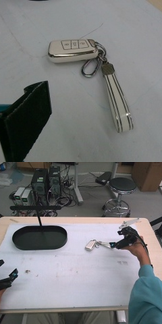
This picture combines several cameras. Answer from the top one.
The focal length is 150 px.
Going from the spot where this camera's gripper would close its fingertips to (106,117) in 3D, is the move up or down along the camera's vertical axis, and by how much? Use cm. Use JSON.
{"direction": "down", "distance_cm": 3.8}

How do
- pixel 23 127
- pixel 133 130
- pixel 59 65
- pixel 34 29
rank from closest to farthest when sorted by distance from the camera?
pixel 23 127
pixel 133 130
pixel 59 65
pixel 34 29

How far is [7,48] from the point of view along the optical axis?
23.5 centimetres

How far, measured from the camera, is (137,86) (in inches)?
7.47

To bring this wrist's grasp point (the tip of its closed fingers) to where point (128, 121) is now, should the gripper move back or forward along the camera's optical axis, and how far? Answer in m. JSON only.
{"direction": "forward", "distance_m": 0.044}

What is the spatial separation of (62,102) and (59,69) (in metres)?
0.049

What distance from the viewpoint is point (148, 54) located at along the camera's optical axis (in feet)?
0.694

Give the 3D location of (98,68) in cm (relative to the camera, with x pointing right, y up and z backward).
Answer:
(2.6, 1.8, -20.7)

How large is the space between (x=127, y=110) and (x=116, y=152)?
0.047 m

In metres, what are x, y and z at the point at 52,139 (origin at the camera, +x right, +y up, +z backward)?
(-0.031, -0.065, -0.170)

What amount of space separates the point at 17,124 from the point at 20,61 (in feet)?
0.565

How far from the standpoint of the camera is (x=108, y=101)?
18.4cm

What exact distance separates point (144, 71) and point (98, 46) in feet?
0.254

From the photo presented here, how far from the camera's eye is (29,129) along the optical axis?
0.074 metres

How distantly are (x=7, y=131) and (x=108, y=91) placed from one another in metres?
0.132

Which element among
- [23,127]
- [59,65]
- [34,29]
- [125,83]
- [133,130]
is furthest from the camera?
[34,29]

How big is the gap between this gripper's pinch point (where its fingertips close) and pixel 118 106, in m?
0.059

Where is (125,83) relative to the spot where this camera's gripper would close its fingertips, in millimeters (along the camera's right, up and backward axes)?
(36, 3, -83)

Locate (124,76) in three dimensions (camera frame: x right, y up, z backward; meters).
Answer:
(0.061, 0.006, -0.198)

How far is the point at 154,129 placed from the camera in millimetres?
163

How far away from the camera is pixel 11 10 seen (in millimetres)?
274

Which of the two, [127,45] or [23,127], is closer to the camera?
[23,127]

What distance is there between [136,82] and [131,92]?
1.8 cm

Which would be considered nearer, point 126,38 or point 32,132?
point 32,132

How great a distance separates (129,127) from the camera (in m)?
0.155

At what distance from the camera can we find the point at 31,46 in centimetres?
23.3

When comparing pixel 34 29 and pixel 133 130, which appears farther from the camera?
pixel 34 29
